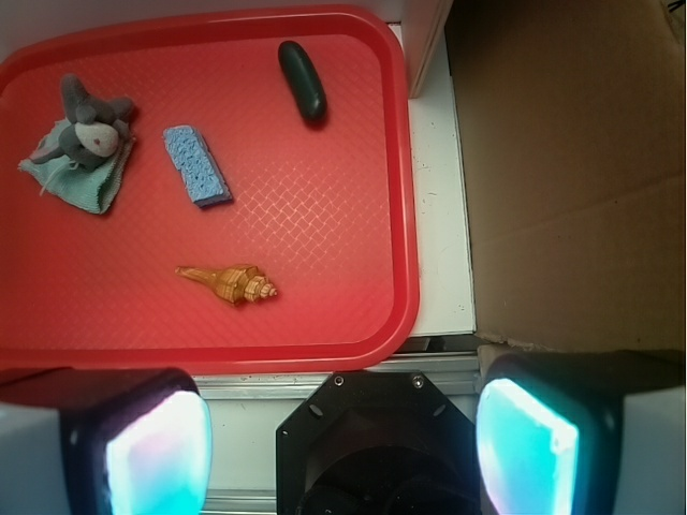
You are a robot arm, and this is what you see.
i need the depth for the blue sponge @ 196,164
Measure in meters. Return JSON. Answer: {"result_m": 0.27}
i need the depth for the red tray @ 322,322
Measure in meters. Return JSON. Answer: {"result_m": 0.28}
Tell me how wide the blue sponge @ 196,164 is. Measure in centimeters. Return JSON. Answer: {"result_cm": 3}
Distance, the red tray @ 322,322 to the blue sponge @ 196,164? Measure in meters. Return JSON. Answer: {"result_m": 0.16}
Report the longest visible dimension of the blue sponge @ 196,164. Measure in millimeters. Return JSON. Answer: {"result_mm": 68}
